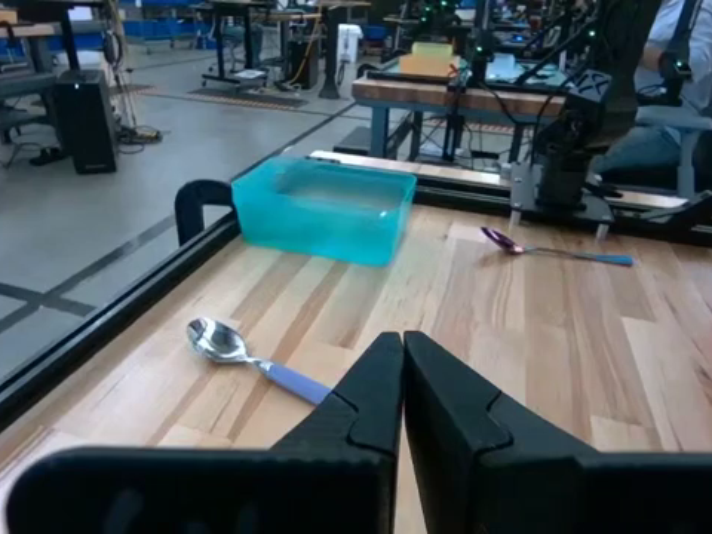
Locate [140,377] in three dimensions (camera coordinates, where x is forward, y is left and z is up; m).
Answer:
(0.352, 0.158, -0.081)

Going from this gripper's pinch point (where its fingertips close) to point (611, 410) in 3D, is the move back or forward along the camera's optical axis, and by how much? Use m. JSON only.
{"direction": "forward", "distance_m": 0.232}

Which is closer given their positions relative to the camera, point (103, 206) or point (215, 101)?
point (103, 206)

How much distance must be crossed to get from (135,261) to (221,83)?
12.806ft

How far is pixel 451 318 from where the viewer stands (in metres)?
0.433

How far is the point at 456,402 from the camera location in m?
0.071

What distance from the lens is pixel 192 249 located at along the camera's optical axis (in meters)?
0.490

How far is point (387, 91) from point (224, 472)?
1666mm

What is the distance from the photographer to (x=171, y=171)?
320.9 centimetres

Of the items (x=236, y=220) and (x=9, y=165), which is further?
(x=9, y=165)

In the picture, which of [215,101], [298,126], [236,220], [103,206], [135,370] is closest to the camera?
[135,370]

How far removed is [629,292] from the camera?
483 mm

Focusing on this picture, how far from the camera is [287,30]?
5144mm

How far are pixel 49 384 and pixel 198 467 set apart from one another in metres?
0.368

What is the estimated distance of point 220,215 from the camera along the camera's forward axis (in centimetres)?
59.6

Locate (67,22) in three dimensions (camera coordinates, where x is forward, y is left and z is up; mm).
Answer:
(3305, 1979, 1675)

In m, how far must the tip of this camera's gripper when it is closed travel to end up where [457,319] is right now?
0.335

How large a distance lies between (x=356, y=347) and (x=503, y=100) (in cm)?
133.2

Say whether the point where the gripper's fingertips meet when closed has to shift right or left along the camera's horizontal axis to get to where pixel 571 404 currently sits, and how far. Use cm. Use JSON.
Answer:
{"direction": "right", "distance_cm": 14.5}

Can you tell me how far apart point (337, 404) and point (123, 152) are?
3931mm

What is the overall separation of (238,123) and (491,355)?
4301mm

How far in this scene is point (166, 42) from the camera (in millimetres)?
5663

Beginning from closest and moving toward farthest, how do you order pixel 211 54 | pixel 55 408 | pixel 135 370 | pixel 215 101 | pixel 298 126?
pixel 55 408
pixel 135 370
pixel 298 126
pixel 215 101
pixel 211 54

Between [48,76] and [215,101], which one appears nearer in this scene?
[48,76]

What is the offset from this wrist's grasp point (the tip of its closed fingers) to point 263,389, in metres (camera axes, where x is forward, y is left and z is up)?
(0.237, 0.078, -0.068)

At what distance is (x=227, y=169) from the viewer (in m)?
3.253

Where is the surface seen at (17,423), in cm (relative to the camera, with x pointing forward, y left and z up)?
(30.8, 21.8, -10.1)
